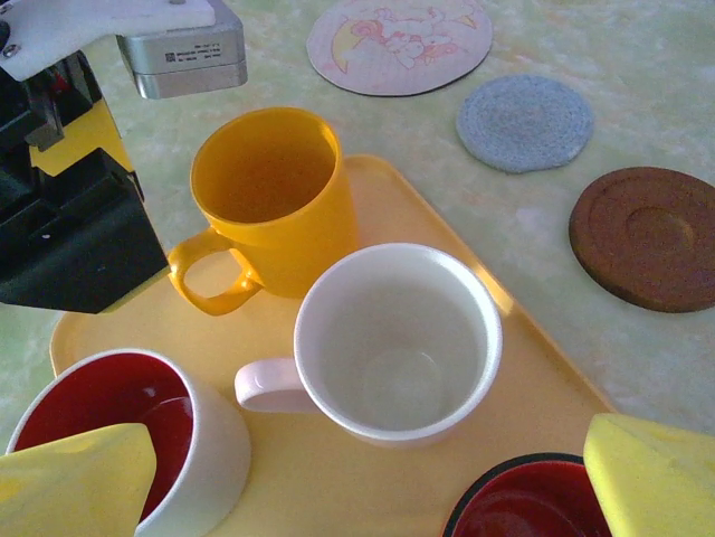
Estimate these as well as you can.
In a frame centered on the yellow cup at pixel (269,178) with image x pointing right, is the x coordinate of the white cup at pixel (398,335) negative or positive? positive
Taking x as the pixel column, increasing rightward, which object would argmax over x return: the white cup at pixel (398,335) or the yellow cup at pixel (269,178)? the white cup
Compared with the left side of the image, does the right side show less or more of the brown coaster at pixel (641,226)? more
